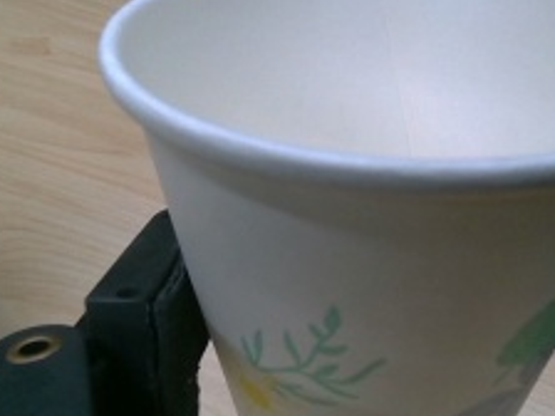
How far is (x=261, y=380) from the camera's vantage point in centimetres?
7.0

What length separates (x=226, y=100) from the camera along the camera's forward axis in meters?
0.085

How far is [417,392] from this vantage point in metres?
0.061

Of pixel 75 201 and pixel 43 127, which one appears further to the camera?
pixel 43 127

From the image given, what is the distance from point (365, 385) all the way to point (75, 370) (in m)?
0.033

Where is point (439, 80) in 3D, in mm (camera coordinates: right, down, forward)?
(28, -22, 90)

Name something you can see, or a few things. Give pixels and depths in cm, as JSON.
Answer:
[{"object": "paper cup", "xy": [412, 206], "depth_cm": 4.2}]

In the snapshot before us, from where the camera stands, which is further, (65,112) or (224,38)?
(65,112)

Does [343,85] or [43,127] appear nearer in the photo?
[343,85]

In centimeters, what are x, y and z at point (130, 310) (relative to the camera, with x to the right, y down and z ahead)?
(-1.8, 1.3, 7.1)

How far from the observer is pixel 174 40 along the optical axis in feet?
0.246

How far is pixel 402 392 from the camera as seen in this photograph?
0.199 ft

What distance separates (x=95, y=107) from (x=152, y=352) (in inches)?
11.97

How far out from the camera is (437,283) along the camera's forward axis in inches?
1.90

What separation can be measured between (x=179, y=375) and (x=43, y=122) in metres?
0.301

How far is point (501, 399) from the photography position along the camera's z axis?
0.067 m

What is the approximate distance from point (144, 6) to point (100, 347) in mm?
44

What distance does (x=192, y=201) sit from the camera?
56 millimetres
